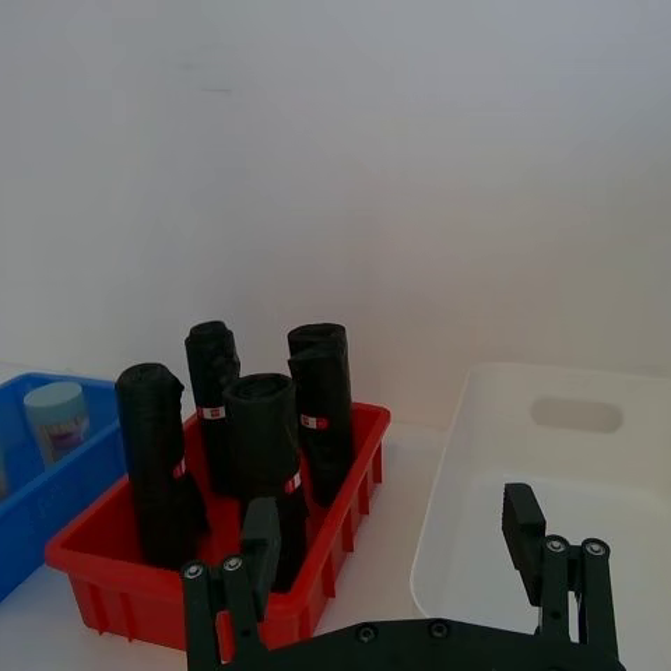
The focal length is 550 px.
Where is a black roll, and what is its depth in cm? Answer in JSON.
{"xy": [171, 510], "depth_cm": 39.6}
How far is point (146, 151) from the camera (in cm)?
58.2
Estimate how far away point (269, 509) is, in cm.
15.6
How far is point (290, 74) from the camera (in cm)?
50.9
